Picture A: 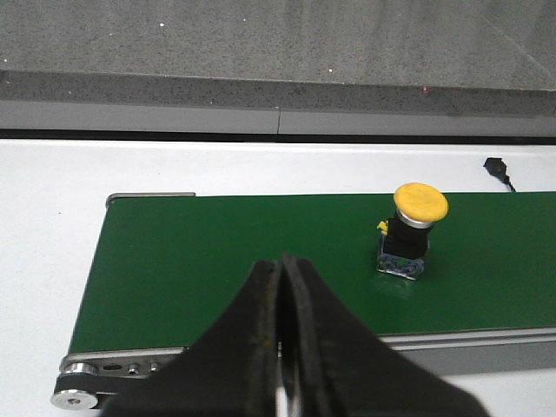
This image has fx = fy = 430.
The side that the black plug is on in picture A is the right.
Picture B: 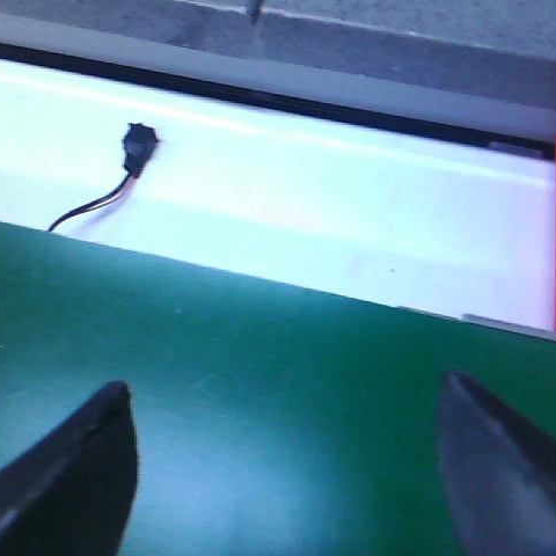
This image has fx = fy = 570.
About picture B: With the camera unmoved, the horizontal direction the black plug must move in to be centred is right.
